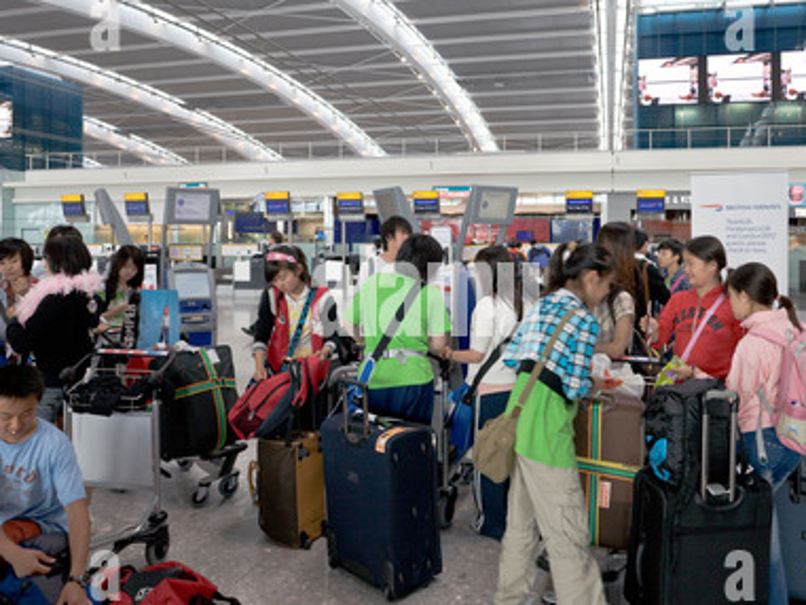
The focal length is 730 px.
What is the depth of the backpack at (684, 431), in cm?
231.2
